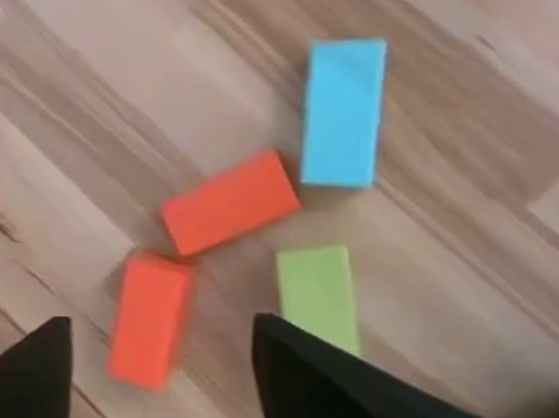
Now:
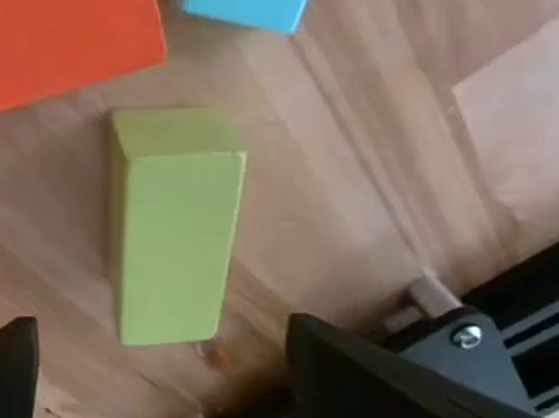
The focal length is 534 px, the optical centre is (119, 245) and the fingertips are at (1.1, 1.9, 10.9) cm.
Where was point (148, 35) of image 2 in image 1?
[285, 196]
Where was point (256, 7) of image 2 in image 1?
[342, 173]
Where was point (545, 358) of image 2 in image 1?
out of view
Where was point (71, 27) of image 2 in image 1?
[248, 197]
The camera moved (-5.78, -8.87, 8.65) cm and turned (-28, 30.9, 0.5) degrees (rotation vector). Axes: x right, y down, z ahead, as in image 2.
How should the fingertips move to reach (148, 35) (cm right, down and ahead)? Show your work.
In image 1: (285, 196)
Lens distortion: small
Corrected for the turn = (285, 196) rotated by (28, -30.9, -0.5) degrees = (-16, -108)
Disparity in x = -16 − 148 = -164 px
Pixels from centre = -16 − 119 = -135 px
Depth = (focal length × move right − pixels from centre × move ahead) / disparity = (534 × (-5.78) − (-135) × 8.65) / (-164) = (-3086.52 − (-1167.75)) / (-164) = -1918.77 / (-164) = 11.7 cm
Right of the camera = (x − centre x) × depth / focal length = (148 − 119) × 11.7 / 534 = 0.6 cm
Down from the camera = (y − centre y) × depth / focal length = (35 − 245) × 11.7 / 534 = -4.6 cm
Offset = (right, down, depth) − fingertips = (0.6, -4.6, 11.7) − (1.1, 1.9, 10.9) = (-0.5, -6.5, 0.8) cm
Between the fingers? no
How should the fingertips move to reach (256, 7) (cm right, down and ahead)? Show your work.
In image 1: (342, 173)
Lens distortion: small
Corrected for the turn = (342, 173) rotated by (28, -30.9, -0.5) degrees = (47, -126)
Disparity in x = 47 − 256 = -209 px
Pixels from centre = 47 − 119 = -72 px
Depth = (focal length × move right − pixels from centre × move ahead) / disparity = (534 × (-5.78) − (-72) × 8.65) / (-209) = (-3086.52 − (-622.8)) / (-209) = -2463.72 / (-209) = 11.8 cm
Right of the camera = (x − centre x) × depth / focal length = (256 − 119) × 11.8 / 534 = 3.0 cm
Down from the camera = (y − centre y) × depth / focal length = (7 − 245) × 11.8 / 534 = -5.3 cm
Offset = (right, down, depth) − fingertips = (3.0, -5.3, 11.8) − (1.1, 1.9, 10.9) = (1.9, -7.2, 0.9) cm
Between the fingers? no
